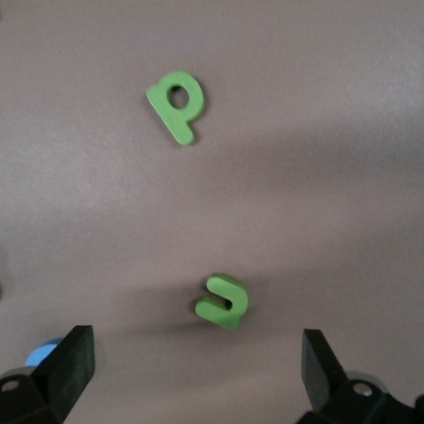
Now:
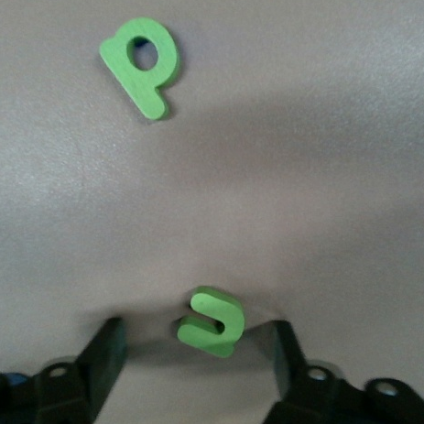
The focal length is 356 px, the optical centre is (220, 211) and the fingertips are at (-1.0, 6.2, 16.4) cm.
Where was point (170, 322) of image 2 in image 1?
[189, 300]
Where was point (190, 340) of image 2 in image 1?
[205, 314]
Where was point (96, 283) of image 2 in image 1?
[133, 268]
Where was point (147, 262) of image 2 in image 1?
[174, 253]
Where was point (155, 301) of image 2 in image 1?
[178, 283]
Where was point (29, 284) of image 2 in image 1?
[82, 267]
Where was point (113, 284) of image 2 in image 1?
[145, 269]
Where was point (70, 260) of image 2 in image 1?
[114, 250]
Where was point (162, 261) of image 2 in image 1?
[185, 252]
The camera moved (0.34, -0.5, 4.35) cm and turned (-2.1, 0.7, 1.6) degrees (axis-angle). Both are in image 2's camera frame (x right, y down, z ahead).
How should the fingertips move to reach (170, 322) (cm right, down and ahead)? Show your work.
Match in image 1: (189, 300)
Lens distortion: small
Without the rotation = (189, 300) rotated by (2.1, -0.7, -1.6) degrees = (187, 287)
Shift in y = 287 − 322 = -35 px
Pixels from centre = 287 − 211 = 76 px
Depth = (focal length × move down − pixels from centre × move ahead) ÷ shift = (356 × (-0.5) − 76 × 4.35) ÷ (-35) = (-178 − 330.6) ÷ (-35) = -508.6 ÷ (-35) = 14.5 cm
Right of the camera = (x − centre x) × depth ÷ focal length = (170 − 220) × 14.5 ÷ 356 = -2.0 cm
Down from the camera = (y − centre y) × depth ÷ focal length = (322 − 211) × 14.5 ÷ 356 = 4.5 cm
Offset = (right, down, depth) − fingertips = (-2.0, 4.5, 14.5) − (-1.0, 6.2, 16.4) = (-1.0, -1.7, -1.9) cm
If I closed now, would that point be between the fingertips? no
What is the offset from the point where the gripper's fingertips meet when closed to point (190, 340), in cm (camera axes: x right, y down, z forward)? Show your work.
Match in image 1: (205, 314)
Lens distortion: small
Without the rotation = (205, 314) rotated by (2.1, -0.7, -1.6) degrees = (203, 300)
Shift in y = 300 − 340 = -40 px
Pixels from centre = 300 − 211 = 89 px
Depth = (focal length × move down − pixels from centre × move ahead) ÷ shift = (356 × (-0.5) − 89 × 4.35) ÷ (-40) = (-178 − 387.15) ÷ (-40) = -565.15 ÷ (-40) = 14.1 cm
Right of the camera = (x − centre x) × depth ÷ focal length = (190 − 220) × 14.1 ÷ 356 = -1.2 cm
Down from the camera = (y − centre y) × depth ÷ focal length = (340 − 211) × 14.1 ÷ 356 = 5.1 cm
Offset = (right, down, depth) − fingertips = (-1.2, 5.1, 14.1) − (-1.0, 6.2, 16.4) = (-0.2, -1.1, -2.3) cm
If I closed now, would that point be between the fingertips? maybe
